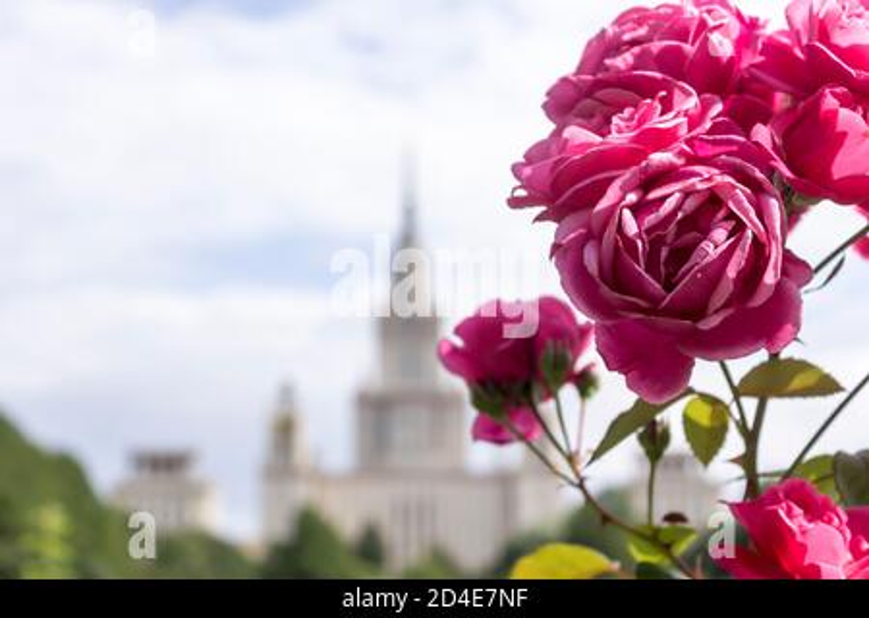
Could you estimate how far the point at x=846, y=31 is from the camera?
I'd say 90.7 centimeters.
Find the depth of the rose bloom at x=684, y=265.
90.0 centimeters or so.
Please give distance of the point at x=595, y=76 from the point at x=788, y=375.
Approximately 12.6 centimeters.
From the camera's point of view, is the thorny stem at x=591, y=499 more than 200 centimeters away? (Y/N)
N
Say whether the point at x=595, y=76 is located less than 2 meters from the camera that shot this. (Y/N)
Y
